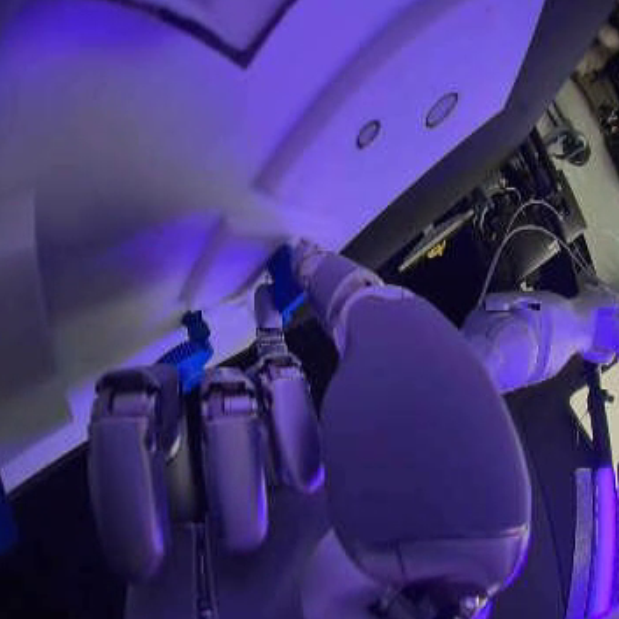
what is distance between the spot at (206, 107) and the spot at (177, 325)
(in centimeters) No need to be exact. Leave out the unit.
=> 11
Give the depth of the spot at (149, 232) relative to the camera. (in centimeters) No need to be exact. Leave out the unit.
=> 7
What's the additional depth of the spot at (214, 328) compared with the spot at (206, 107)? (in centimeters) No need to be exact. Leave out the unit.
=> 14
Looking at this photo, what's the depth of the spot at (244, 232)? (in centimeters) No need to be exact. Leave out the unit.
=> 11
